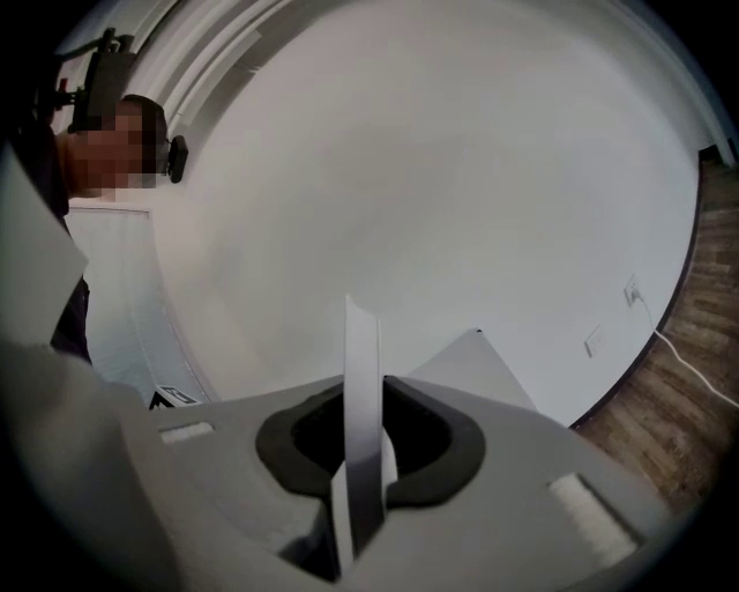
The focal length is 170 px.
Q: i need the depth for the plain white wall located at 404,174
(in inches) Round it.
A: approx. 16 inches
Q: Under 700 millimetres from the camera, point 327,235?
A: yes
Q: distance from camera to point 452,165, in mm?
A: approx. 358 millimetres
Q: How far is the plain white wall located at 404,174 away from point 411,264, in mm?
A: approx. 236 millimetres
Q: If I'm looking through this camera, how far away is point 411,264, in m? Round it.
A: approx. 0.43 metres
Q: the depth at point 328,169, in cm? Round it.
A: approx. 45 centimetres
